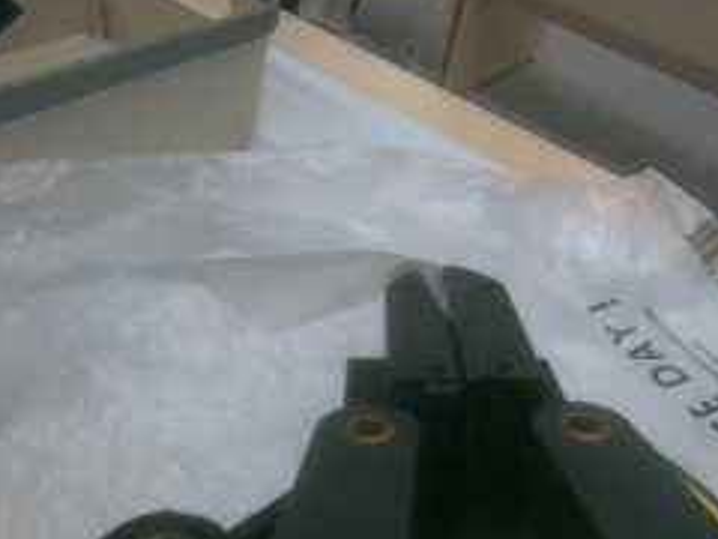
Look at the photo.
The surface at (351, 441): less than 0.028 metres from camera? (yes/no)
No.
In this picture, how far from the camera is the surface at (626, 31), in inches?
57.7
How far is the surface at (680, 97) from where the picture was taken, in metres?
2.198
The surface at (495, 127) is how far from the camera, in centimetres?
51.3
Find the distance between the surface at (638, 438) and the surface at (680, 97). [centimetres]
246.3
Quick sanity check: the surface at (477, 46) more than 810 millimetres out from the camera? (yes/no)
Yes.
